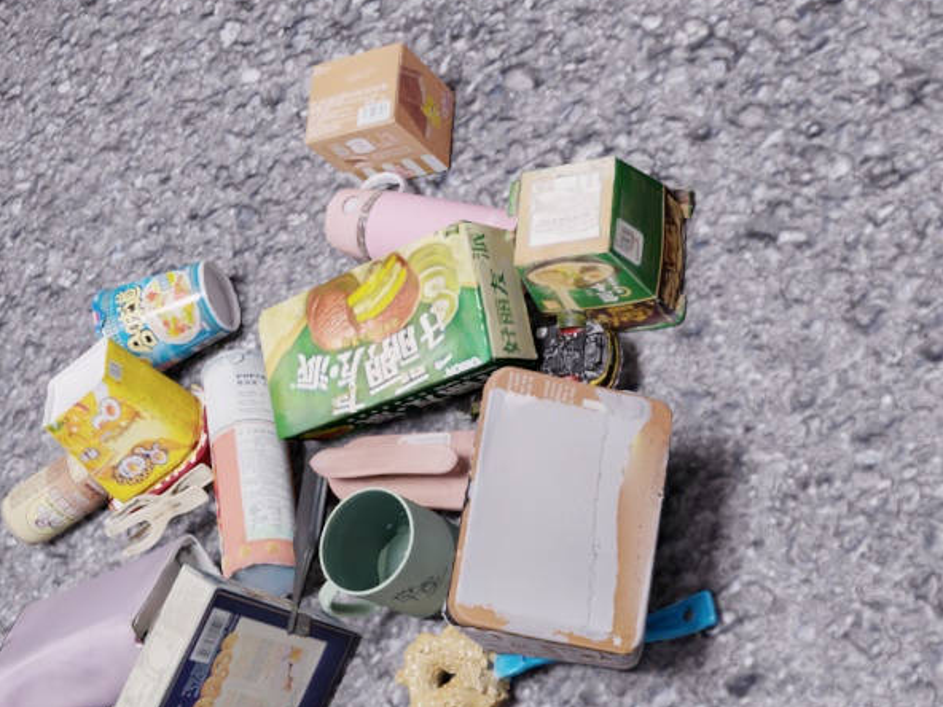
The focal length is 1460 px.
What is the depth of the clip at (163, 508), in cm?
124.1
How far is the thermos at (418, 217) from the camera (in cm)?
122.6
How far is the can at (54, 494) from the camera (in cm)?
137.4
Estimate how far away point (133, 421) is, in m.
1.23
